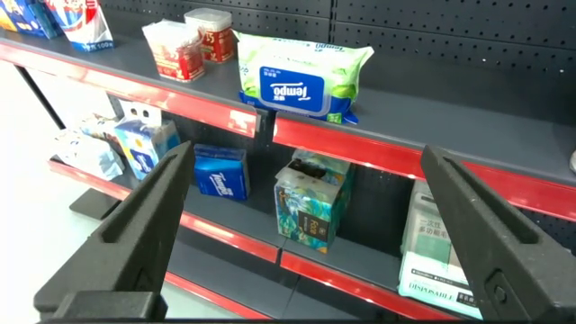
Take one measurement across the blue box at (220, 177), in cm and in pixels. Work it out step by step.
Physical size ≈ 13.2 cm
Edges: (218, 196), (224, 147)
Size in pixels = √((224 - 218)² + (196 - 147)²) = 49 px
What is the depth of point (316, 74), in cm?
38.6
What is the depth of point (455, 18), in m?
0.53
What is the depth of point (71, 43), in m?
0.63
